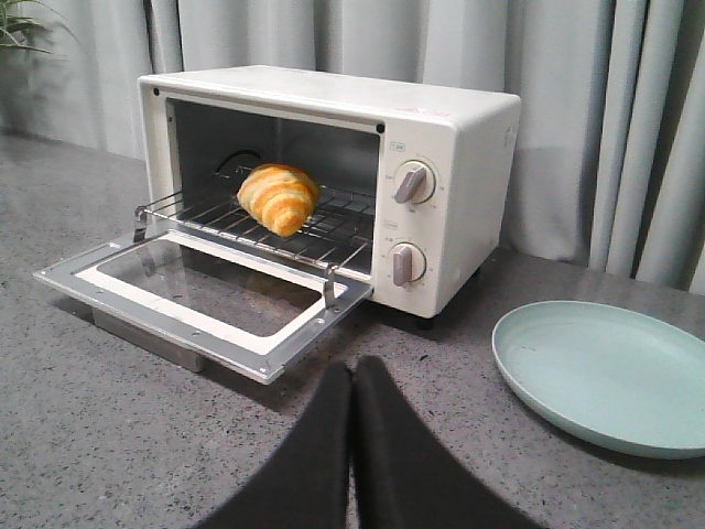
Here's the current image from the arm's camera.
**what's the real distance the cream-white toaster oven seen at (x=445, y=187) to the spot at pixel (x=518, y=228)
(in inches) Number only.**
13.4

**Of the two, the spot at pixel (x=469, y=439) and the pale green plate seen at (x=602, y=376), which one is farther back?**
pale green plate seen at (x=602, y=376)

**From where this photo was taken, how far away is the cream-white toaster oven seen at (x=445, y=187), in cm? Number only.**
45.1

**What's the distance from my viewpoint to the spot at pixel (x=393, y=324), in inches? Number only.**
21.2

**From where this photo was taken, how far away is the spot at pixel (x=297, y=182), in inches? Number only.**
21.9

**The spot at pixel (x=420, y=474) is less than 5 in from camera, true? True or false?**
True.

